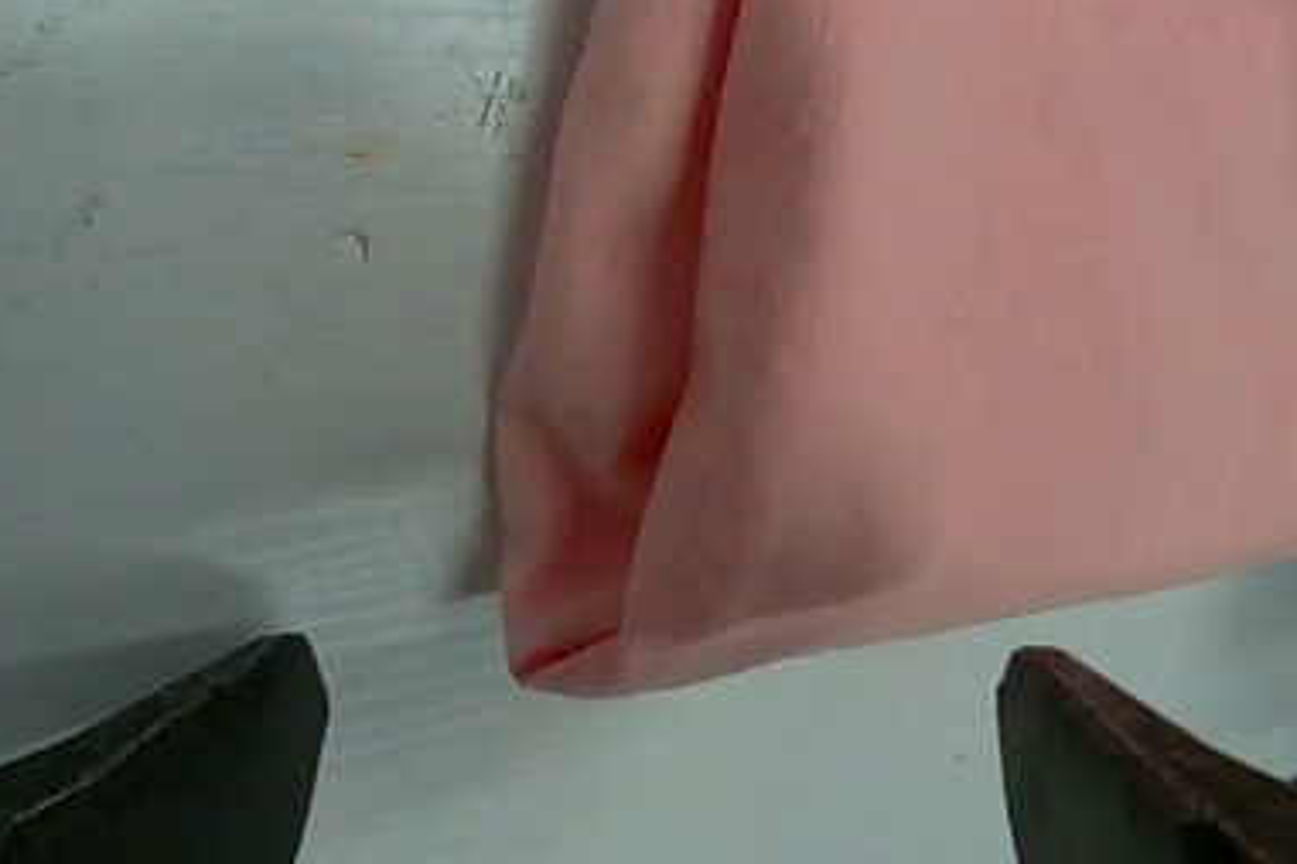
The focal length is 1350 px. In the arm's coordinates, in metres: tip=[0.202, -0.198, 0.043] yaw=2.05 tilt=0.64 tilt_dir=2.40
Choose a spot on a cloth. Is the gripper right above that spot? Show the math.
Cloth: at (1141, 131)
Where the gripper would land: (636, 654)
Offset right in the image ≈ 0.078 m
Offset up in the image ≈ 0.042 m
Image right, in the arm's axes = (cos(yaw), sin(yaw)) = (cos(2.05), sin(2.05)) = (-0.461, 0.887)
Image up, in the arm's axes = (-sin(yaw), cos(yaw)) = (-0.887, -0.461)
Move = offset right × image right + offset up × image up = 0.078 × (-0.461, 0.887) + 0.042 × (-0.887, -0.461) = (-0.073, 0.050) m
Goal = tip + move = (0.202, -0.198) + (-0.073, 0.050) = (0.129, -0.148) m
Distance to move = √((-0.073)² + 0.050²) = 0.088 m
Lined up (within 0.02 m)? 0.088 ≥ 0.02, so no
